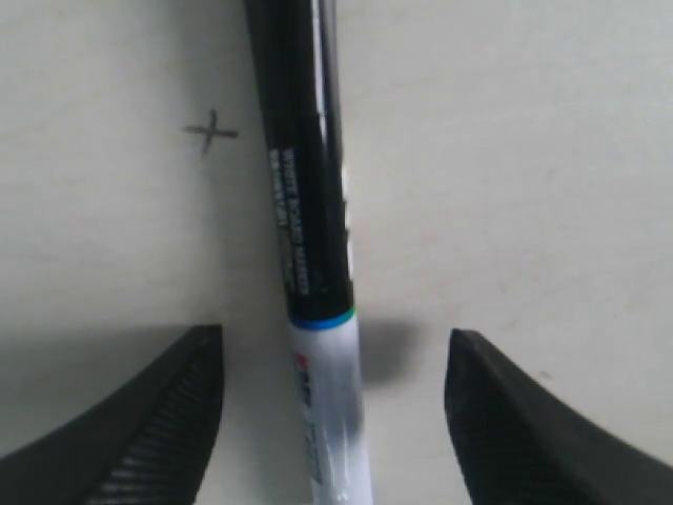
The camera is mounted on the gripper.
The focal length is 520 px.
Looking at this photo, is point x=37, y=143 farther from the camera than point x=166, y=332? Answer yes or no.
No
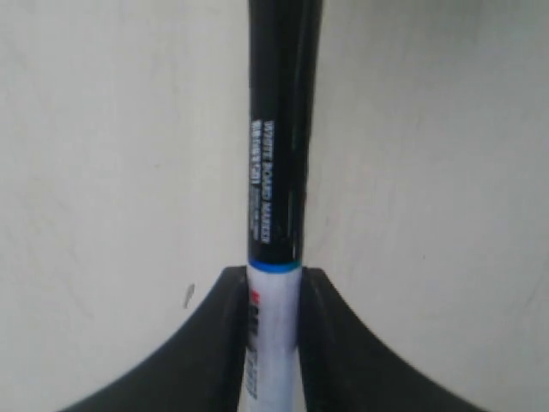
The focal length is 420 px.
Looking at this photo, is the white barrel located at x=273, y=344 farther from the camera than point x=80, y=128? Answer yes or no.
No
